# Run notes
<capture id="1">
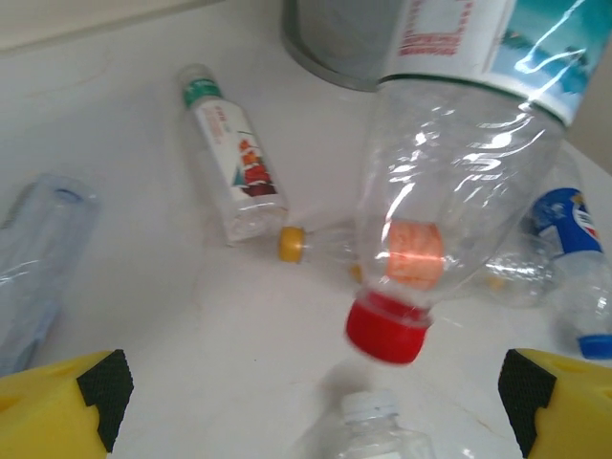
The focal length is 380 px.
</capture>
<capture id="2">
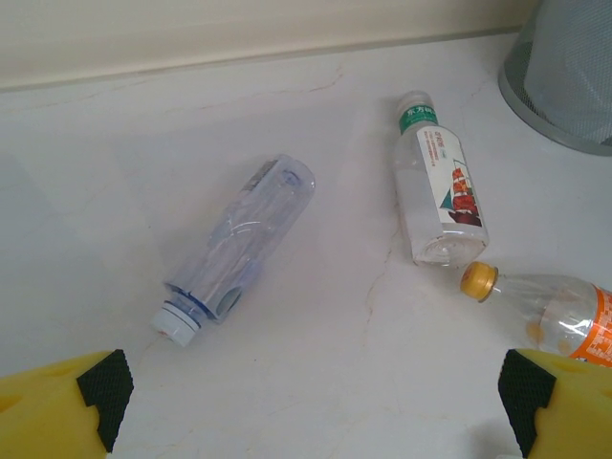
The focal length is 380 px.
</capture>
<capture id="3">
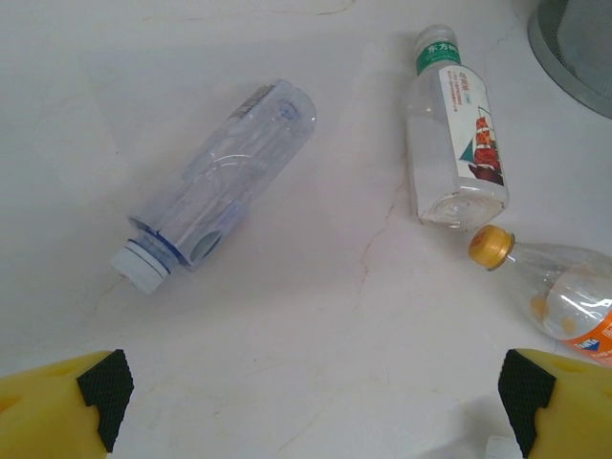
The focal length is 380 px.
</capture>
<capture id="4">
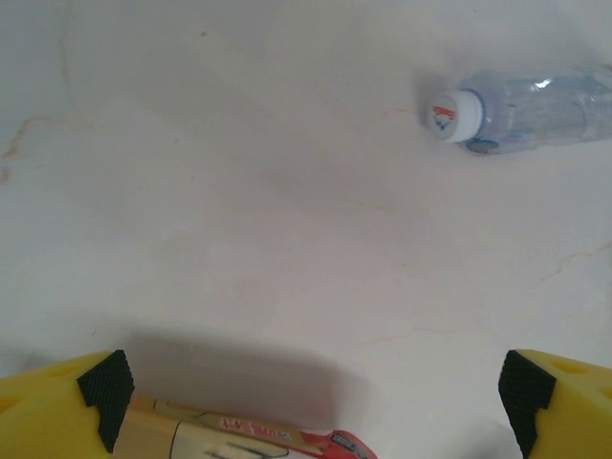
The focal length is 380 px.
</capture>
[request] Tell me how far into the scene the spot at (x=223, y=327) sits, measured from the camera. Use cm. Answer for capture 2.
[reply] 30.5
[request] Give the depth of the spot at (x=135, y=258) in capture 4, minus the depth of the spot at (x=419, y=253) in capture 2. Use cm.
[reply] -12.8
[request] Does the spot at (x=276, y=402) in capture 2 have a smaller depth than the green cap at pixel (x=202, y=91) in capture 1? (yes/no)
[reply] Yes.
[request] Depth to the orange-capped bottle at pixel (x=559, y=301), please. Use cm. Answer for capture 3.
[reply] 26.4
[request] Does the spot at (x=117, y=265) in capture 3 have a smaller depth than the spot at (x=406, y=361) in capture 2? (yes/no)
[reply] Yes.
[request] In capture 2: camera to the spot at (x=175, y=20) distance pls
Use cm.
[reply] 44.0
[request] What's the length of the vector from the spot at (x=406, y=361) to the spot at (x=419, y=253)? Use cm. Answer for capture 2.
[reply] 9.2
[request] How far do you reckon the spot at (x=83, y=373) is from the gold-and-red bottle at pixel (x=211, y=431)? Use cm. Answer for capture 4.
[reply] 10.5
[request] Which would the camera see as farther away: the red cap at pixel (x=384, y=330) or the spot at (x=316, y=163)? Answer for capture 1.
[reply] spot at (x=316, y=163)
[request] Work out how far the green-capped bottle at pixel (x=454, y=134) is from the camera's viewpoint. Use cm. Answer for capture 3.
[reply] 27.6
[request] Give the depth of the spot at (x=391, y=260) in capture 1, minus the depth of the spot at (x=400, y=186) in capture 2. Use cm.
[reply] -24.4
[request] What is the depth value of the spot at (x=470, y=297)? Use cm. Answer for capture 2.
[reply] 31.2
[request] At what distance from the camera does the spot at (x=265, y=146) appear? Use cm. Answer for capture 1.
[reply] 41.6
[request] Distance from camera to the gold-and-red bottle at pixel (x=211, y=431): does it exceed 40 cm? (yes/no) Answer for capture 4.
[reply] No.
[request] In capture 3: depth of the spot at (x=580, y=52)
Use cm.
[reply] 39.4
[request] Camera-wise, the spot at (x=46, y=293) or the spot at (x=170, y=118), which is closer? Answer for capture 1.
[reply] spot at (x=46, y=293)
